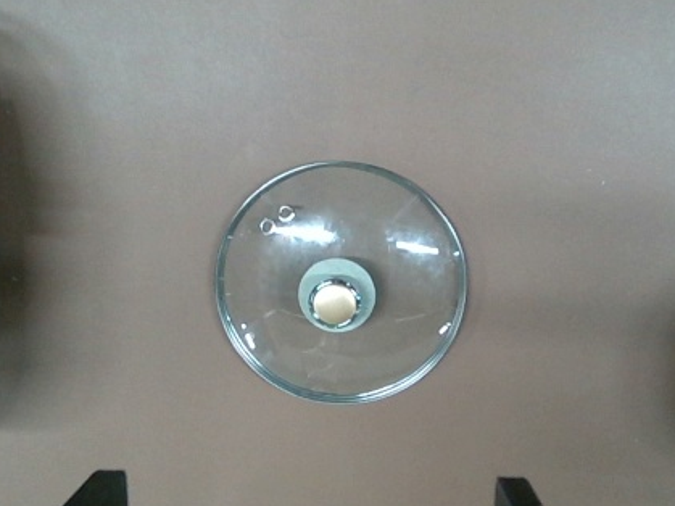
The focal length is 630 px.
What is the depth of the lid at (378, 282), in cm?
61.0
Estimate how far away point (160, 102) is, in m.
0.57
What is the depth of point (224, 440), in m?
0.65
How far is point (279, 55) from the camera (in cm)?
55.8
